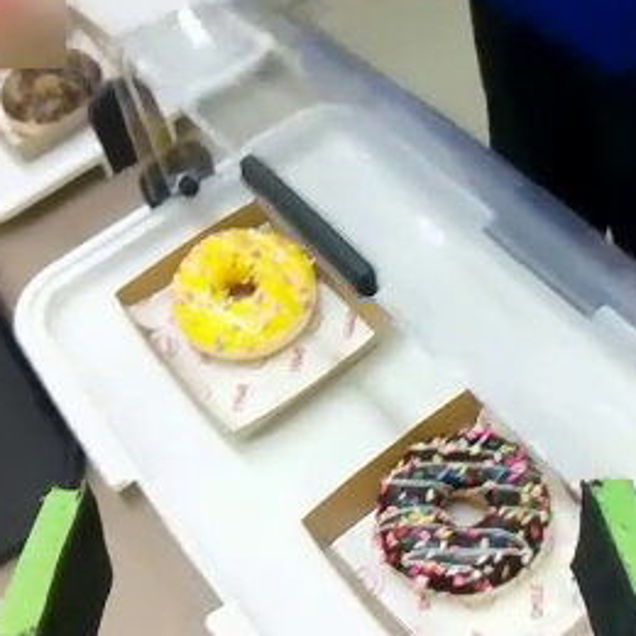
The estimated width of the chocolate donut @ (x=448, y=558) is nine centimetres.
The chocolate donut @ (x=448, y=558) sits forty-three centimetres from the camera.
